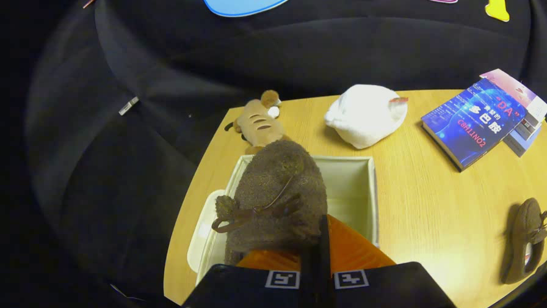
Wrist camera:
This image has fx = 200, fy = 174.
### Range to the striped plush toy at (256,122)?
20.4 inches.

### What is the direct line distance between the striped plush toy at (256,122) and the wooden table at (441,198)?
18.7 inches.

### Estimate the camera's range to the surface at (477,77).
15.3 inches.

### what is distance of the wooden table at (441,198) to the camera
10.7 inches.

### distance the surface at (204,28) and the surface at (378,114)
22.6 inches.

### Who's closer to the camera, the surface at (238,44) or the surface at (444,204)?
The surface at (444,204).

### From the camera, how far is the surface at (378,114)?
13.1 inches.

